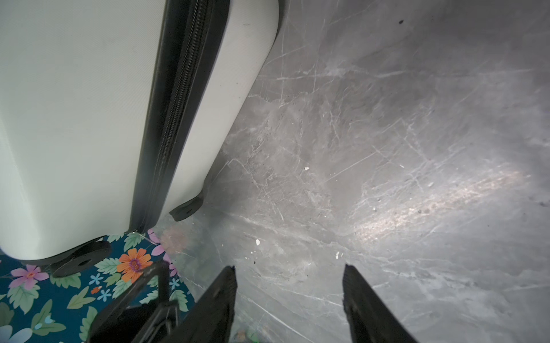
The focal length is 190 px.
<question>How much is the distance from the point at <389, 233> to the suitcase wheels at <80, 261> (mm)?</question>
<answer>The distance is about 333 mm.</answer>
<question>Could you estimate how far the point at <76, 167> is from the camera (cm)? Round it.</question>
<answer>Roughly 13 cm.</answer>
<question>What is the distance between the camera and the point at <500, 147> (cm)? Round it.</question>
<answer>14 cm from the camera.</answer>
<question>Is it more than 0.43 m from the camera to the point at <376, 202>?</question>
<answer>nope</answer>
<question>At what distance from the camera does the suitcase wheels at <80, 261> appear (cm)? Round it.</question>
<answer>Depth: 21 cm.</answer>
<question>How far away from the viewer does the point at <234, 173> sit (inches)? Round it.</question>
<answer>It's about 12 in away.</answer>
